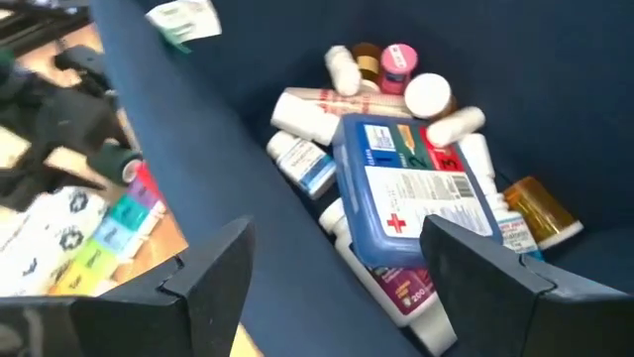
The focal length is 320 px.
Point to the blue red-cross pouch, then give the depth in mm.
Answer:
(405, 188), 293 mm

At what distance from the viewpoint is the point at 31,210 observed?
1.276 feet

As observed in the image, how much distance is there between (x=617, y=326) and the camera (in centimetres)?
4.6

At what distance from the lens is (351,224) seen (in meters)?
0.291

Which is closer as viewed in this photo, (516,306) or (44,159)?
(516,306)

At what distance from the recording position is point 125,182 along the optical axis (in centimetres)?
40.1

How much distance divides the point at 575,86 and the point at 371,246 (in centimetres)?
21.0

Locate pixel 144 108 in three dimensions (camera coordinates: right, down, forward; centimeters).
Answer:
(-9.7, -3.9, 18.1)

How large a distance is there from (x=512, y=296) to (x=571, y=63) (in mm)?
272

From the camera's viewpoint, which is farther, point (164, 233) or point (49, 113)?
point (164, 233)

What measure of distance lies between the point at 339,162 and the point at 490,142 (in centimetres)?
18.2

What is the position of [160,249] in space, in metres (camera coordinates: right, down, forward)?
(-0.194, 0.089, 0.400)

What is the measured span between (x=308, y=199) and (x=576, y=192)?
26.8cm

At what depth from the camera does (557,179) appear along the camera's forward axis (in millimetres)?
321

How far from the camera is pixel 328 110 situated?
14.61 inches

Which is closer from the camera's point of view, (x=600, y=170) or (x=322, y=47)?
(x=600, y=170)

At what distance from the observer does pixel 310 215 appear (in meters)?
0.339

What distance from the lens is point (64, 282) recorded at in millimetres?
373
